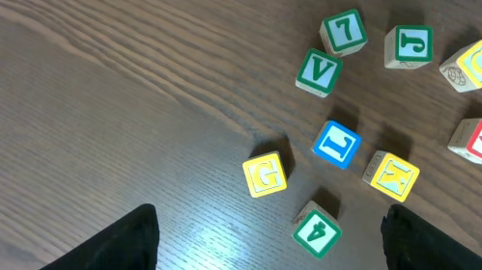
Q: Which horizontal direction in the camera image points from the cube near (341, 30) toward the yellow block near (264, 173): left or right?
A: left
Q: Sweeping across the picture rightward, which of the yellow block near (264, 173) or the cube near (341, 30) gets touched last?
A: the cube
